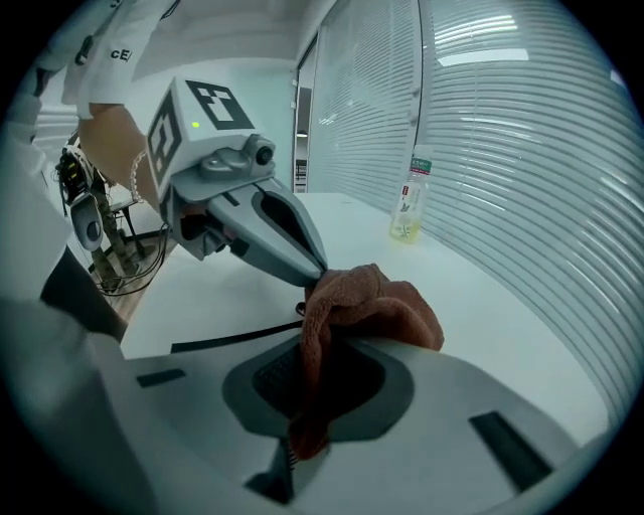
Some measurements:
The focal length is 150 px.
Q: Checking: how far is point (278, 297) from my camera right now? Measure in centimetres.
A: 17.1 cm.
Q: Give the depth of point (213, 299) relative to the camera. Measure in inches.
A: 6.1 in.
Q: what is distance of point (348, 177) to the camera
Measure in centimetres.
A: 75.0 cm.
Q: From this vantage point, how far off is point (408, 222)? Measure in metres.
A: 0.309 m.
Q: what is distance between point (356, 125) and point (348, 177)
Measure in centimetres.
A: 26.8 cm.
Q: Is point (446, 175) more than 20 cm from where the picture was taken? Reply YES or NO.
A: YES.
